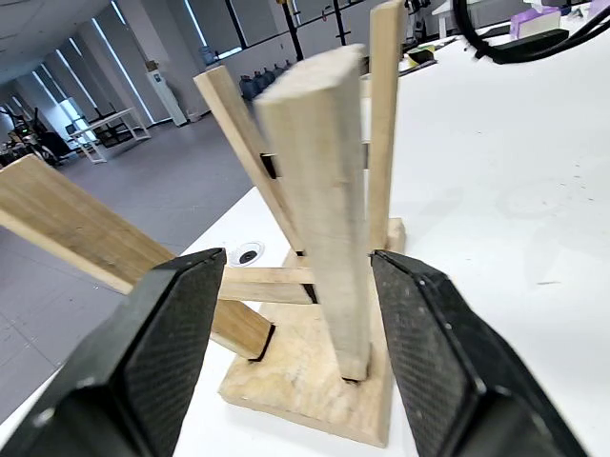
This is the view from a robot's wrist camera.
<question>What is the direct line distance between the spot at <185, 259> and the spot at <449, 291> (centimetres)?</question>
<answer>7.0 cm.</answer>
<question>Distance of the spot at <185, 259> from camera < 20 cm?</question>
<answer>Yep.</answer>
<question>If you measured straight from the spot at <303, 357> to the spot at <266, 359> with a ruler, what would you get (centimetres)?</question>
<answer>3.5 cm.</answer>
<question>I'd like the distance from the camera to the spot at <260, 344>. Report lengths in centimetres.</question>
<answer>25.4 cm.</answer>
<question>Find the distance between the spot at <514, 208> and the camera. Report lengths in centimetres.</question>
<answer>32.7 cm.</answer>
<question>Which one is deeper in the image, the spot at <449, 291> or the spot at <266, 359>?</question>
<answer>The spot at <266, 359>.</answer>
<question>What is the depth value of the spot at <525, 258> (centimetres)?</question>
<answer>27.3 cm.</answer>
